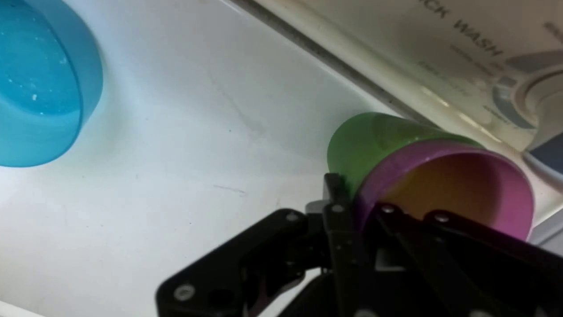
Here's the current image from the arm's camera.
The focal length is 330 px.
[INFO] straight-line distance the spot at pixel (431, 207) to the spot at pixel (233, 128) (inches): 6
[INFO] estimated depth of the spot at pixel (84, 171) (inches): 11
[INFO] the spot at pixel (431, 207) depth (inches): 7
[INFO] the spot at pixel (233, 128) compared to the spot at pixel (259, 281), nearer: spot at pixel (259, 281)
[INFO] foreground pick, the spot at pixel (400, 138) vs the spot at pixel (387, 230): spot at pixel (387, 230)
